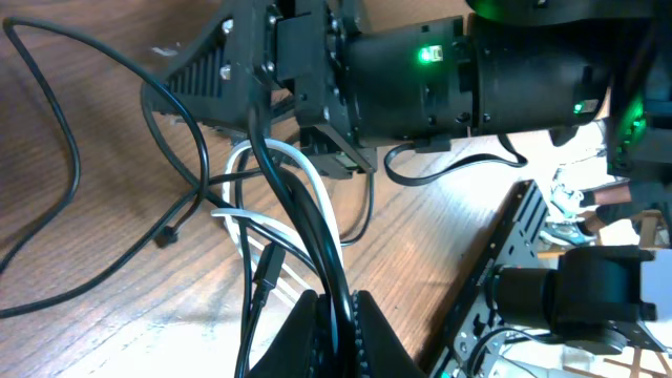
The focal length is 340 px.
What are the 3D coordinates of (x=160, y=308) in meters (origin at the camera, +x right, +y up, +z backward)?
(-0.117, -0.077, -0.221)

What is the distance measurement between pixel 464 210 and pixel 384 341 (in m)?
0.393

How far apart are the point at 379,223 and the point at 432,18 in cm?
29.8

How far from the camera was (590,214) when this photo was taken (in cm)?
157.5

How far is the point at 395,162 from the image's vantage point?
0.371m

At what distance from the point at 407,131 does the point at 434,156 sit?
0.272m

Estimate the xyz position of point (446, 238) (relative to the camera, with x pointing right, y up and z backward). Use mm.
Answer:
(127, -58, -400)

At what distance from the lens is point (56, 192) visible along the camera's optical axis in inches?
7.86

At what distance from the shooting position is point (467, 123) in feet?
0.475

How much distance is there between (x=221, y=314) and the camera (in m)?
0.243

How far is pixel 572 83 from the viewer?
0.421ft

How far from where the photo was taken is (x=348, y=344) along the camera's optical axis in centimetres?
8.1

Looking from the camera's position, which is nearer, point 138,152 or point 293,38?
point 293,38

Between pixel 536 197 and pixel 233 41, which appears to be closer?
pixel 233 41

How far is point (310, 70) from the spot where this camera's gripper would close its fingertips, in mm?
89

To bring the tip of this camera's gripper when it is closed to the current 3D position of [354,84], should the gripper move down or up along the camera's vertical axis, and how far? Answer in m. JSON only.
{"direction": "up", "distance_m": 0.080}

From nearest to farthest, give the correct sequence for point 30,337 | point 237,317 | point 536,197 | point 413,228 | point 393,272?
1. point 30,337
2. point 237,317
3. point 393,272
4. point 413,228
5. point 536,197

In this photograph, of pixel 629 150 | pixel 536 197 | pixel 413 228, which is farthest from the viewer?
pixel 536 197

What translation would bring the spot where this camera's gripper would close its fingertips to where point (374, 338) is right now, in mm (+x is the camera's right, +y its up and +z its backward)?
(8, 4, 28)

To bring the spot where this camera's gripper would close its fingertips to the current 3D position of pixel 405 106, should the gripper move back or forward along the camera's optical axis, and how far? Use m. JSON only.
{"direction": "forward", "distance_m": 0.050}

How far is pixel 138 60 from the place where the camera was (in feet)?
0.778

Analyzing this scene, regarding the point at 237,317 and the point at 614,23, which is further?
the point at 237,317

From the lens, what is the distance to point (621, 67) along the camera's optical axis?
0.122 meters

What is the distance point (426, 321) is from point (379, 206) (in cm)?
13.4

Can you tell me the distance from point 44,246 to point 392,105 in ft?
0.683

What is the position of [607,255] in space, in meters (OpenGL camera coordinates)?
(0.235, -0.058, -0.295)

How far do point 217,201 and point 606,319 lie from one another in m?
0.319
